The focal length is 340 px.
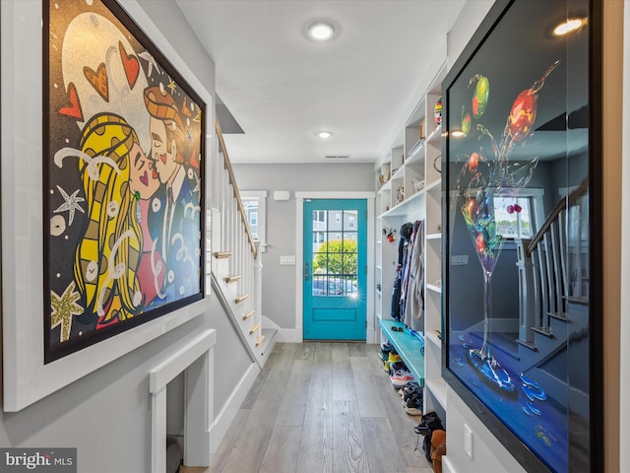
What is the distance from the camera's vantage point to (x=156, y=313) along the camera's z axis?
1.38 meters

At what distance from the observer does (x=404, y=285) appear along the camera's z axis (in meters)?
3.18

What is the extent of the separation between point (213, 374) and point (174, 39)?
1.89 meters

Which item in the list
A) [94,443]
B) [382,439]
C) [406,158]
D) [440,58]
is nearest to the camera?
[94,443]

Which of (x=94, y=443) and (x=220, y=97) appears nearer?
(x=94, y=443)

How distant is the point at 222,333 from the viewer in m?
2.51

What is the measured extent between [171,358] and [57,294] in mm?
799

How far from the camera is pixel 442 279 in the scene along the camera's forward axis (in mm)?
1684

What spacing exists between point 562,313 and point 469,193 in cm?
64

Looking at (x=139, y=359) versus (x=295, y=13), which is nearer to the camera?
(x=139, y=359)

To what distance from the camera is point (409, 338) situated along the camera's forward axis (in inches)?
131

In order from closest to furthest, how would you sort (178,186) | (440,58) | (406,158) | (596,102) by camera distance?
(596,102) → (178,186) → (440,58) → (406,158)

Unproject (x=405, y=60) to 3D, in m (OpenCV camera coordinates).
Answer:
(0.56, -1.09, 2.12)

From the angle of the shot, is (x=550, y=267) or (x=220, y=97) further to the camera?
(x=220, y=97)

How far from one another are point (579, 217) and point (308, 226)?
4178 mm

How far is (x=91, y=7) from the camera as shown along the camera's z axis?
3.24 feet

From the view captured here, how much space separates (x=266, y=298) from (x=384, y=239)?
1.89 m

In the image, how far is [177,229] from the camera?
1570 mm

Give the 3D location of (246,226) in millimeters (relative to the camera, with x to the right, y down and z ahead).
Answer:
(-639, -97, 3201)

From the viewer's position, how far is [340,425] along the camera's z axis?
2531 mm

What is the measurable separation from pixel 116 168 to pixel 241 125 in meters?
2.39

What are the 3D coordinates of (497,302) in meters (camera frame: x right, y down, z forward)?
(0.63, 0.23, 1.19)

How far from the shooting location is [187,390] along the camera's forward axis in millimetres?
2053
